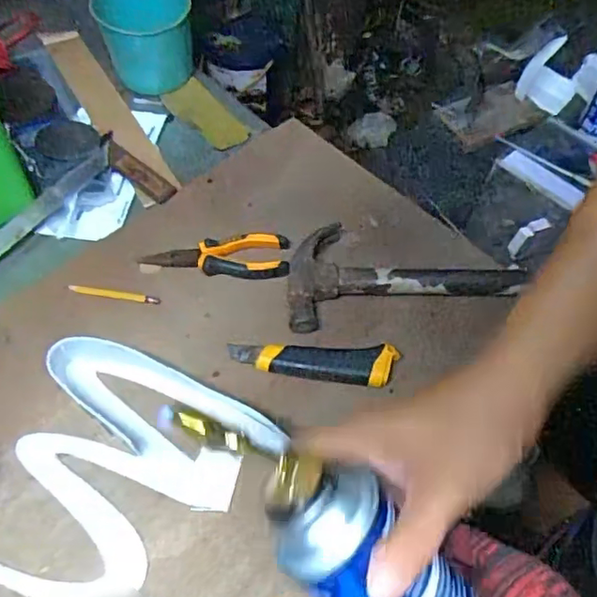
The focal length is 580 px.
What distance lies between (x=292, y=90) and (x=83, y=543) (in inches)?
54.29

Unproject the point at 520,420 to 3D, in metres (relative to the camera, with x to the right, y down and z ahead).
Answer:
(0.114, 0.063, 0.298)

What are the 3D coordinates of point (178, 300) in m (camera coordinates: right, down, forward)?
(-0.126, 0.002, 0.608)

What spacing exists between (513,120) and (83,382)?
875mm

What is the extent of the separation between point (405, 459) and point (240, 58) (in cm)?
138.8

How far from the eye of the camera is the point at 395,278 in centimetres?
59.6

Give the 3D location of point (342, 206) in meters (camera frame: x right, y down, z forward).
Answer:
(0.052, -0.111, 0.694)

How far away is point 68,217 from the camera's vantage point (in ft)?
2.22

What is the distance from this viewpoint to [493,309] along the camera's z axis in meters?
0.59

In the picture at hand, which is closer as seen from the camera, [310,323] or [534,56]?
[310,323]

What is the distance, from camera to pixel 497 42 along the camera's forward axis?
972mm

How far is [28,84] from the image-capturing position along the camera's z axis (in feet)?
2.56

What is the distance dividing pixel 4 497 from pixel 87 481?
0.232 feet

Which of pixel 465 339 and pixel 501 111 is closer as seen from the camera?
pixel 465 339

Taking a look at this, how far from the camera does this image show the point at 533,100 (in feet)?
3.43

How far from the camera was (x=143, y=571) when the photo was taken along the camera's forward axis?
0.47 meters

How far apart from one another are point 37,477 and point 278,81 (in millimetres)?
1306

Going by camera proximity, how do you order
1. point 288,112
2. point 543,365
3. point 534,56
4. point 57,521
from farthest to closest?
point 288,112 > point 534,56 > point 57,521 > point 543,365

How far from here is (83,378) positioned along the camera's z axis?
20.96 inches

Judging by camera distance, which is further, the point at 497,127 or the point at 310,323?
the point at 497,127

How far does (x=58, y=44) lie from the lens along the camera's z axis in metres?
0.84

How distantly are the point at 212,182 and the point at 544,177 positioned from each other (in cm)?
38.7

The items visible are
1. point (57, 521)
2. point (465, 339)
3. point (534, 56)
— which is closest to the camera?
point (57, 521)
